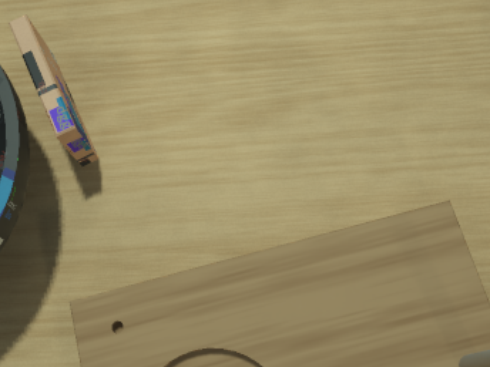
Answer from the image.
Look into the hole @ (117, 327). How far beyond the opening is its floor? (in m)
0.005
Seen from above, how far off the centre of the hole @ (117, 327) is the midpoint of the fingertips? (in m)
0.057
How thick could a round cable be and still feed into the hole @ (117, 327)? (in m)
0.004
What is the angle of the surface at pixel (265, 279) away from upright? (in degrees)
90
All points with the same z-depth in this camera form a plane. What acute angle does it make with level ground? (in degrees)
17
